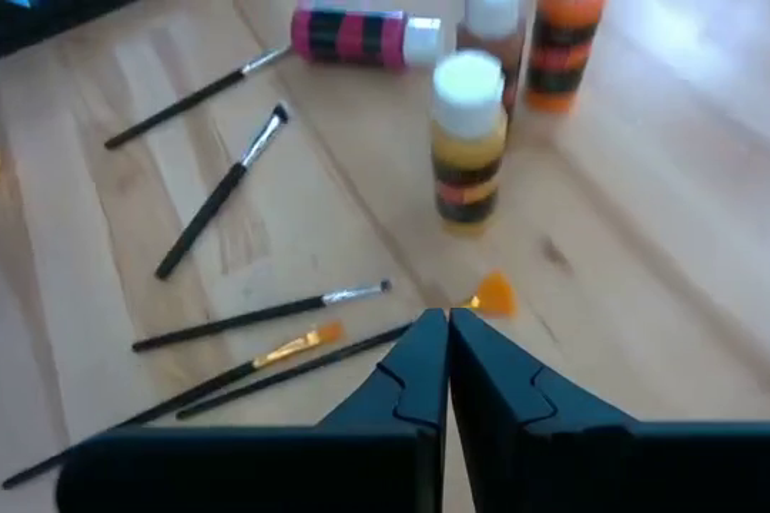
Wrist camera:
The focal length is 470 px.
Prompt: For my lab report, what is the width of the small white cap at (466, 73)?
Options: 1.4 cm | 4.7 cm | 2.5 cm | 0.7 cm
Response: 2.5 cm

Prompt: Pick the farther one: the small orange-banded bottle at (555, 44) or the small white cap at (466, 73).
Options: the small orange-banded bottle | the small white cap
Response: the small orange-banded bottle

